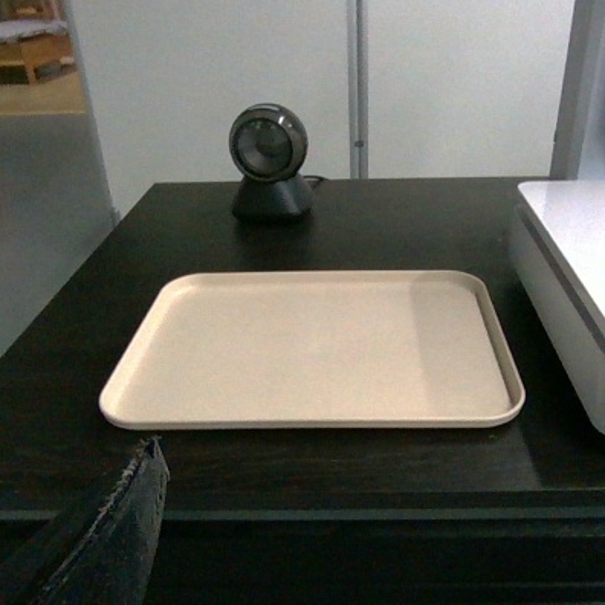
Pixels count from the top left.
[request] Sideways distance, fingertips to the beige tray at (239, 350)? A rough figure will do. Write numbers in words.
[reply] left by one hundred five millimetres
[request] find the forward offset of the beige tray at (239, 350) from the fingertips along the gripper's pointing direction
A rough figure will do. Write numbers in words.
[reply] three hundred fifty millimetres
